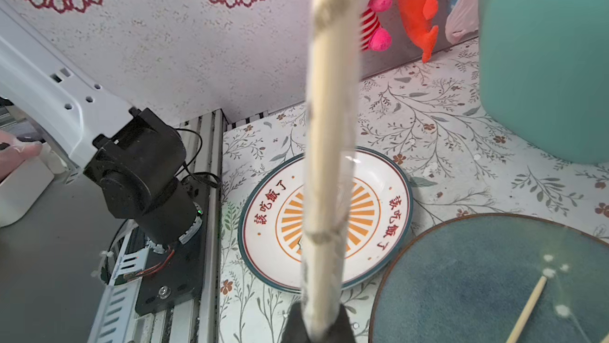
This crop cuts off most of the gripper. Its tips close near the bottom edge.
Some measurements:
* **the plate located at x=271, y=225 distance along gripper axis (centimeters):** 23.0
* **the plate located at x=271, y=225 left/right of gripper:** left
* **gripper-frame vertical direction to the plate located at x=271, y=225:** down
